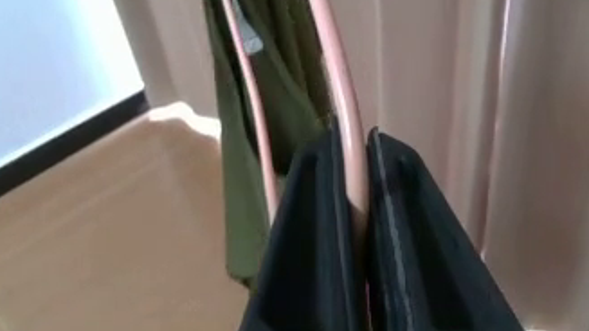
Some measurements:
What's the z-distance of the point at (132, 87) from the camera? 203.1 cm
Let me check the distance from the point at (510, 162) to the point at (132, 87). 148.3 cm
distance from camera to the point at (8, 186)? 189.2 cm
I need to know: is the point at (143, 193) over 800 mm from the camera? yes
